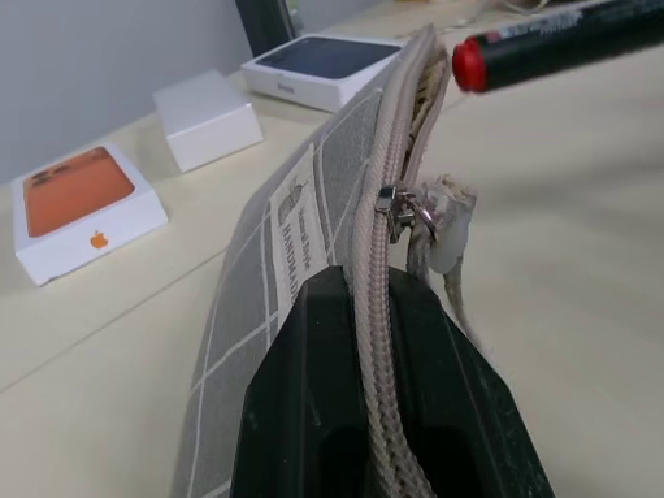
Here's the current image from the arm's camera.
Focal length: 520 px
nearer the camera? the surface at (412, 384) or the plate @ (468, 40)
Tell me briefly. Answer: I can't answer that: there isn't a plate in the photo.
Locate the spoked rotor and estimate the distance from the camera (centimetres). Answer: This photo doesn't show any spoked rotor.
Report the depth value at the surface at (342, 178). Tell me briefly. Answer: Roughly 12.4 cm from the viewpoint.
